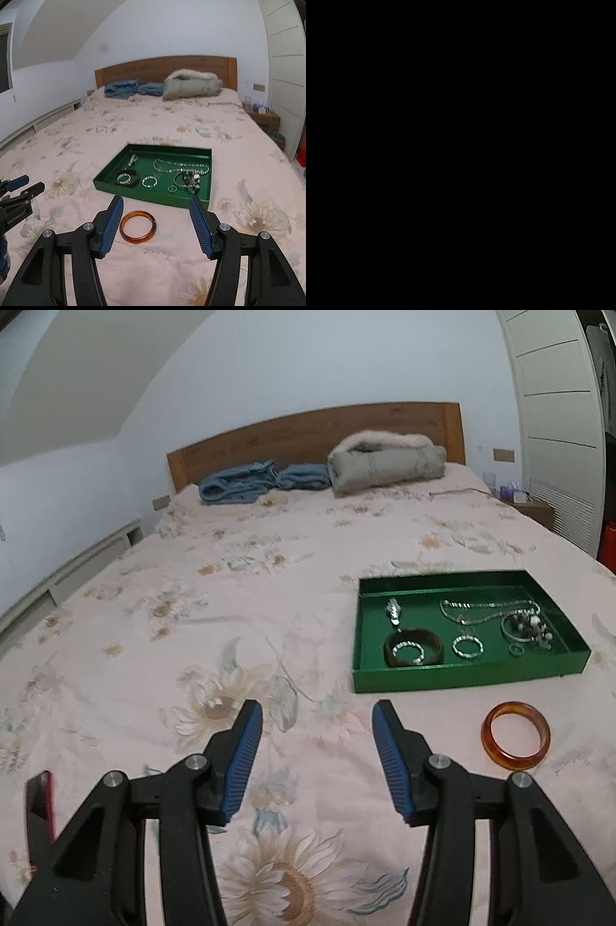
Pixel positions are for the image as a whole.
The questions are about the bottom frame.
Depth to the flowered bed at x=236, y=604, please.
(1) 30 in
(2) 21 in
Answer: (2)
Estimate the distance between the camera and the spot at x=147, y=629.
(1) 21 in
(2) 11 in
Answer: (1)
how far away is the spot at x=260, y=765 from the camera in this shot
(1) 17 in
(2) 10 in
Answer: (2)
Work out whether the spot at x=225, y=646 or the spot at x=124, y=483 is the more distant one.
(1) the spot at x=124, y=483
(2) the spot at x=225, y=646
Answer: (1)
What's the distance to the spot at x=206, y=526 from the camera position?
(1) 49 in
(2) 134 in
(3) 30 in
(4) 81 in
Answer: (1)
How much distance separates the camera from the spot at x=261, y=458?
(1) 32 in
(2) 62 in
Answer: (2)
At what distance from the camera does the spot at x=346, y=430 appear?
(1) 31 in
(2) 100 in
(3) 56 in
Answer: (3)
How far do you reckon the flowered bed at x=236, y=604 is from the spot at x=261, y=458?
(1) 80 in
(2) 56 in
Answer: (2)
